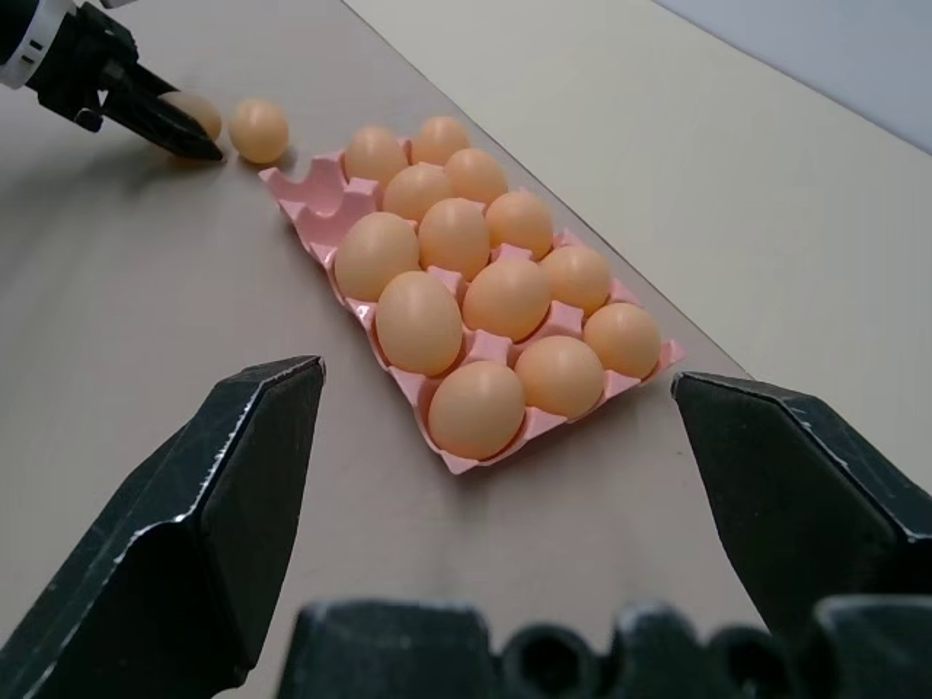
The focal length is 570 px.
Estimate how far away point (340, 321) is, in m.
0.318
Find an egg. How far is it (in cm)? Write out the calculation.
Location: (476, 407)
Edges: (428, 410), (523, 410)
Span in the image = 523 - 428 = 95 px
Actual span ≈ 4.1 cm
Distance from the camera = focal length × actual span / span in the image = 570 × 4.1 / 95 = 24.6 cm
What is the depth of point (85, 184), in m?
0.362
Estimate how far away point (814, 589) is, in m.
0.067
